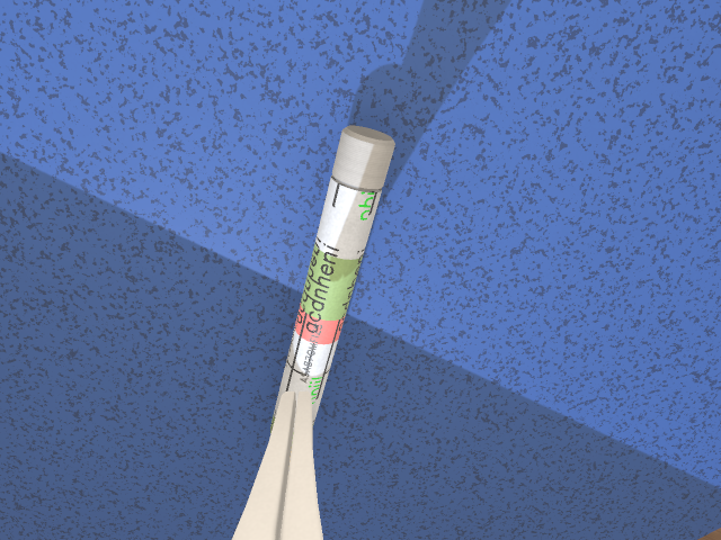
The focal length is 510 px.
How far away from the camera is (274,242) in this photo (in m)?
0.146

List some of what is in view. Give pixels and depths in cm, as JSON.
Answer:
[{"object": "marker", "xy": [336, 259], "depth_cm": 13.4}]

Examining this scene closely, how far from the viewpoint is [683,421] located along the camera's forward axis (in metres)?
0.186

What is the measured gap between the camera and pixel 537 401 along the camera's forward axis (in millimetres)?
178

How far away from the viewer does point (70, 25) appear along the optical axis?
11.8 centimetres

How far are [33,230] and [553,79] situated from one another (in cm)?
14.6

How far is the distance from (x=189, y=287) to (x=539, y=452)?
139 mm

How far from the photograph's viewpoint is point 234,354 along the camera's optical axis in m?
0.163

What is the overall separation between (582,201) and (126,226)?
0.129 metres

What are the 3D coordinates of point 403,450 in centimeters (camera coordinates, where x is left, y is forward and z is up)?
(-1.6, 18.6, -6.6)

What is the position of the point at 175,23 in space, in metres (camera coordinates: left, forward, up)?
(0.044, 0.119, 0.058)

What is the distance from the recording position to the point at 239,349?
16.2 cm

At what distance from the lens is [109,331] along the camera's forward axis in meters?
0.157

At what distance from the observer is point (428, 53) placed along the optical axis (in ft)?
0.409

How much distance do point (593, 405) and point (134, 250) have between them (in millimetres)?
161
